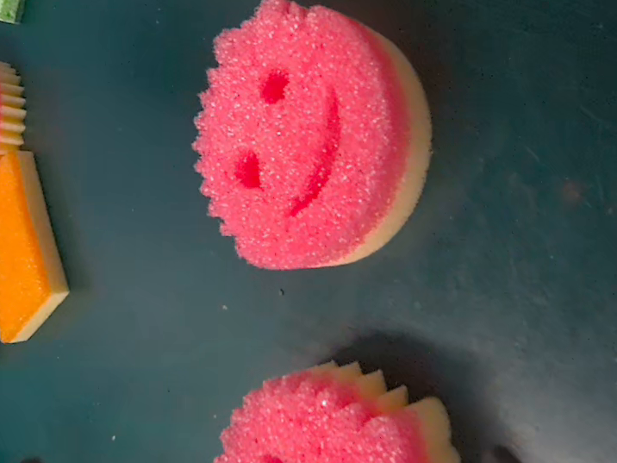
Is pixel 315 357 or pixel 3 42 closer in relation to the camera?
pixel 315 357

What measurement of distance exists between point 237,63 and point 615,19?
0.462 ft

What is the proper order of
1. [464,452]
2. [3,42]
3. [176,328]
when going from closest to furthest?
1. [464,452]
2. [176,328]
3. [3,42]

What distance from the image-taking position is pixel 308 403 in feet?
0.74

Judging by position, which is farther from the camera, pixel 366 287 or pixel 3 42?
pixel 3 42

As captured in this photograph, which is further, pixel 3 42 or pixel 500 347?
pixel 3 42

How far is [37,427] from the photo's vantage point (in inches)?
16.60

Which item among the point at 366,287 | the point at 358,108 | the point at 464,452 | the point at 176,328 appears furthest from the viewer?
the point at 176,328

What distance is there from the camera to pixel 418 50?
0.24m

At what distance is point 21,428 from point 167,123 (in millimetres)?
259

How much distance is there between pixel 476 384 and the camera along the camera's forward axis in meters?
0.23

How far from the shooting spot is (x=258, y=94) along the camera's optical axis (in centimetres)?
23.9

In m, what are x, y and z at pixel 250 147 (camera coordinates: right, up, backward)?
(-0.025, 0.035, -0.242)

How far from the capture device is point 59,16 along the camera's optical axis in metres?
0.41

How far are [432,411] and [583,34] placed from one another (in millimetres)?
135

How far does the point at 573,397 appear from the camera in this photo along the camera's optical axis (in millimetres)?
208

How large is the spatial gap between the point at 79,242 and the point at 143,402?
0.11 m

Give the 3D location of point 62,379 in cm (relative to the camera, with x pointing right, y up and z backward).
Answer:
(-17.2, -9.3, -40.2)

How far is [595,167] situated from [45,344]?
37.1 cm

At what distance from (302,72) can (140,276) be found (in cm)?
17.9

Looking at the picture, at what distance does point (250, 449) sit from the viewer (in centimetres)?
24.3

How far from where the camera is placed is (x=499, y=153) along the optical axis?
21.9 centimetres

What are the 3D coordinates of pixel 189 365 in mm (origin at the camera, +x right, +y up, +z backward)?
(-67, -66, -323)
